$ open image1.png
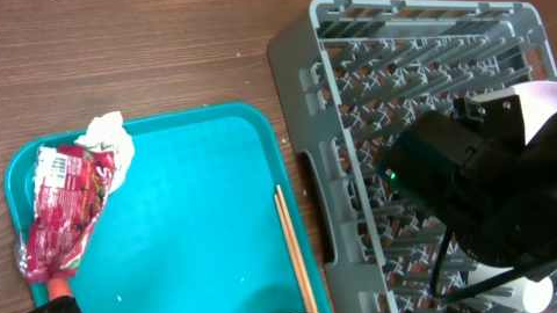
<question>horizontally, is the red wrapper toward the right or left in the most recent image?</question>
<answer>left</answer>
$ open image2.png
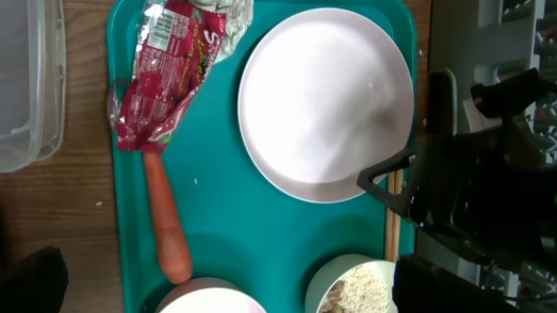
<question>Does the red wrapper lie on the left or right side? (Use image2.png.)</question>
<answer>left</answer>
